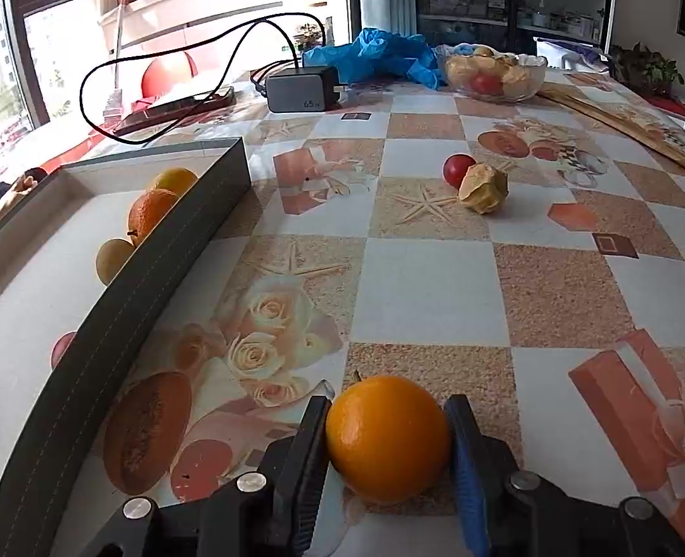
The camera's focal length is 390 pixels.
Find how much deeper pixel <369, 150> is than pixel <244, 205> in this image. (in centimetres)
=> approx. 4.0cm
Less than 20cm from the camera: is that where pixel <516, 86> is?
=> no
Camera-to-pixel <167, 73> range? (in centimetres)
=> approx. 142.0cm
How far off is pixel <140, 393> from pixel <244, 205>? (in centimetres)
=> approx. 13.1cm
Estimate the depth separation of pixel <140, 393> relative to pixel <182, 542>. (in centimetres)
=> approx. 7.7cm
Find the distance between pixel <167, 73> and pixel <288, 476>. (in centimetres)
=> approx. 181.4cm
